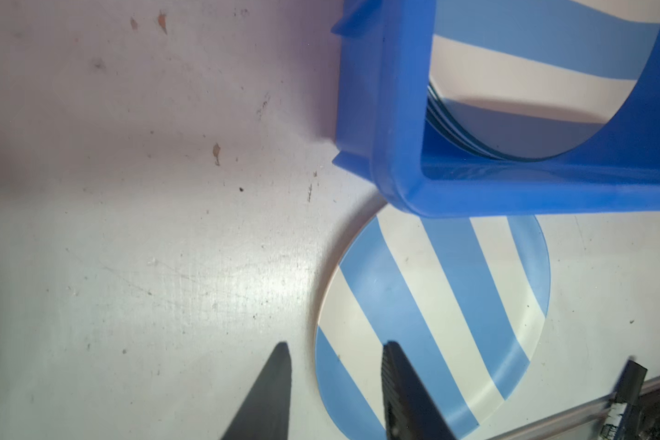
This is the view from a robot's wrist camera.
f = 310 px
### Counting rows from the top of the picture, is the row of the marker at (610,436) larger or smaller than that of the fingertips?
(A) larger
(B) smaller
(A)

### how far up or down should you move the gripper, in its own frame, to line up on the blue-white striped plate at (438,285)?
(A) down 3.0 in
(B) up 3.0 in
(A)

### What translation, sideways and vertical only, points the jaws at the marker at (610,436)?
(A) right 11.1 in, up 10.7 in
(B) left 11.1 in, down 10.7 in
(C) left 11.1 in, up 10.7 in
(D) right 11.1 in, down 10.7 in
(D)

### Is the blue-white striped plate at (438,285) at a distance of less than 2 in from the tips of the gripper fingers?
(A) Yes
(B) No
(B)

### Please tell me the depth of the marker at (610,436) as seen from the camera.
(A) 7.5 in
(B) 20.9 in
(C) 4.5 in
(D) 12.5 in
(D)

